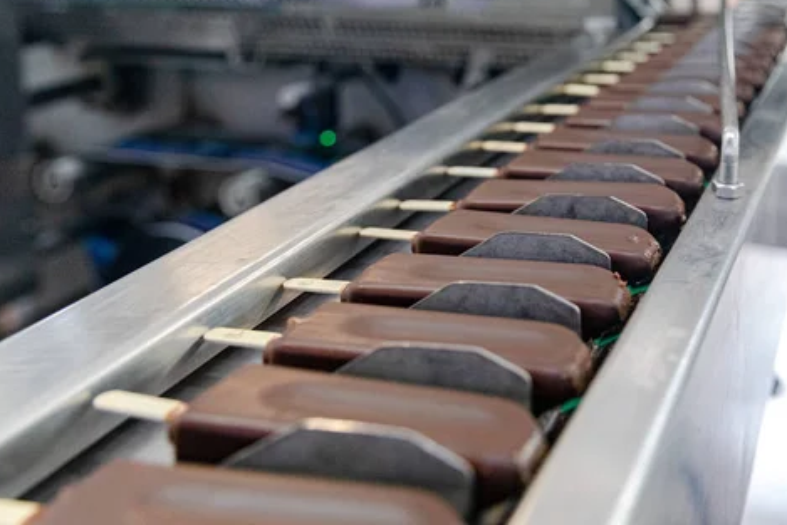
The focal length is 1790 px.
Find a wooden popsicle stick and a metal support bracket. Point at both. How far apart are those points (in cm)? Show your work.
Wooden popsicle stick: pixel (140, 405), depth ≈ 54.8 cm
Metal support bracket: pixel (504, 302), depth ≈ 61.2 cm
Offset across the image ≈ 11.7 cm
Depth offset = 61.2 - 54.8 = 6.4 cm
Distance = √(offset across the image² + depth offset²) = √(11.7² + 6.4²) = 13.3 cm
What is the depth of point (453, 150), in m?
0.888
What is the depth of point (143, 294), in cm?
63.2
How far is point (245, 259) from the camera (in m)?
0.668
